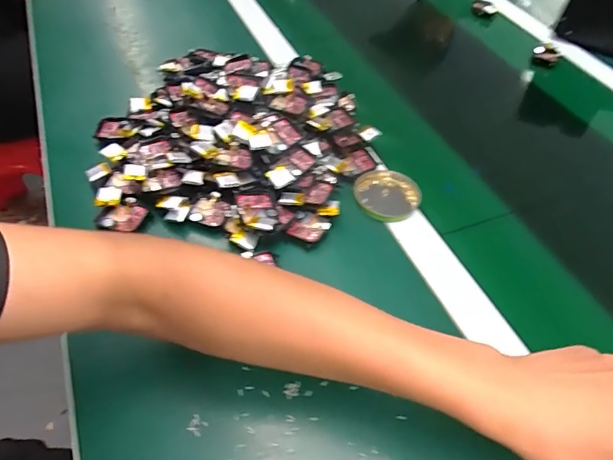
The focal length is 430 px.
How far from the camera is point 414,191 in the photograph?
17.86 inches

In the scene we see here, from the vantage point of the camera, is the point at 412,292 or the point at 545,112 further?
the point at 545,112

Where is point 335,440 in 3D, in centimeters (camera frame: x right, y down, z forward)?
(2.0, 14.8, 30.2)

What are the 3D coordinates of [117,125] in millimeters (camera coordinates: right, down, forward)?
(-213, -118, 497)

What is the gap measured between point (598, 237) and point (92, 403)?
102.5cm

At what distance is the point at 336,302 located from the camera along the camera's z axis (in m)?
0.266

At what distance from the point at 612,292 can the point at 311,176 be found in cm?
90.2

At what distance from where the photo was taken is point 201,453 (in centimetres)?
29.7

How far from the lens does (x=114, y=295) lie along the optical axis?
247 mm

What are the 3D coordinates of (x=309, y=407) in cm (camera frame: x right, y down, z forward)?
(0.3, 13.1, 31.5)

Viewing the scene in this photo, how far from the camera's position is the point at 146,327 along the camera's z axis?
0.880 ft

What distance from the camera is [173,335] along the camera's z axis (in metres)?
0.273

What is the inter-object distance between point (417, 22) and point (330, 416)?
1.264 metres

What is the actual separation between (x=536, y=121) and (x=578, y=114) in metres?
0.078

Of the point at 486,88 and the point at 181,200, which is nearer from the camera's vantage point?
the point at 181,200

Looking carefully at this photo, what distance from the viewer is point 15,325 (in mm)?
229

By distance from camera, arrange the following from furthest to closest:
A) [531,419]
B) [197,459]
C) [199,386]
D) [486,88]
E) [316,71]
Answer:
1. [486,88]
2. [316,71]
3. [199,386]
4. [197,459]
5. [531,419]

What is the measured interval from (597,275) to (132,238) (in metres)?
1.058

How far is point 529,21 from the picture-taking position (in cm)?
79.5

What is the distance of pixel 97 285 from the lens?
0.786 ft

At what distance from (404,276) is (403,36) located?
3.752 ft

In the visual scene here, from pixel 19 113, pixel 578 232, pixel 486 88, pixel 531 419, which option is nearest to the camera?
pixel 531 419

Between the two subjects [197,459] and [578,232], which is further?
[578,232]
